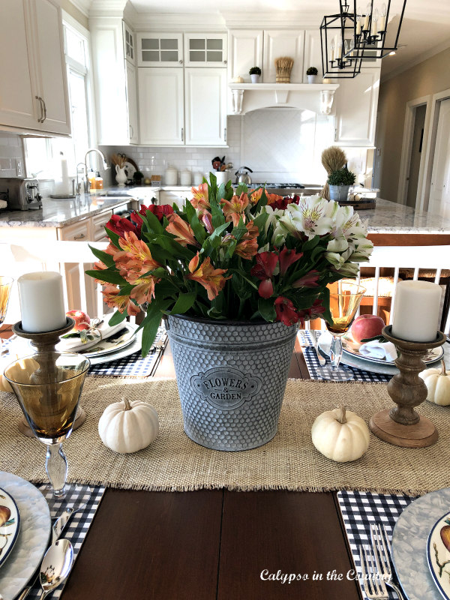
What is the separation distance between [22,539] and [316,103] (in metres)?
5.25

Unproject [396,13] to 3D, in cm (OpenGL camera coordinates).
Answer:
(166, 278, -466)

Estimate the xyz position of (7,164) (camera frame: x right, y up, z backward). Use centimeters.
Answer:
(-148, 92, -328)

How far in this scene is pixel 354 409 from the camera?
891 mm

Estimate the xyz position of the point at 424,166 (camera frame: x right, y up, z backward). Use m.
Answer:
(2.88, 1.92, -6.93)

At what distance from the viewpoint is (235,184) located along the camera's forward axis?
528 cm

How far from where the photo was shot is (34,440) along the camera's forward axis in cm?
79

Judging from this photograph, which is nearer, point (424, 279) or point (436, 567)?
point (436, 567)

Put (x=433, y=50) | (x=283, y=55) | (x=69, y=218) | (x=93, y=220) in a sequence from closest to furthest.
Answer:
(x=69, y=218) → (x=93, y=220) → (x=283, y=55) → (x=433, y=50)

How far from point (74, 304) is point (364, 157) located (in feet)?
12.5

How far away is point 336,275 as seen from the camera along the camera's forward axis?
0.69m

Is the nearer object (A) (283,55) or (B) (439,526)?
(B) (439,526)

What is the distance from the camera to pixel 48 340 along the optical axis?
2.46 feet

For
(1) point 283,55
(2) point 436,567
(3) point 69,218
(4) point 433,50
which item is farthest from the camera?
(4) point 433,50

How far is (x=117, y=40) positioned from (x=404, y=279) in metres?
3.68

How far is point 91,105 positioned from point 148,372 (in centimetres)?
447

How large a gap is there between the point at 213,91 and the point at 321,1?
132 centimetres

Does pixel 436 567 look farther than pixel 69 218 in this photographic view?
No

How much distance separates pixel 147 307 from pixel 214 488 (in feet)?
0.90

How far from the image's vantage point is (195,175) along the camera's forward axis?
18.2 ft

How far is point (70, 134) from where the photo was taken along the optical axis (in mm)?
3516

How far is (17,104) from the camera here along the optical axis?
2.70 m

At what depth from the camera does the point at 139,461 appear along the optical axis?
0.74 meters
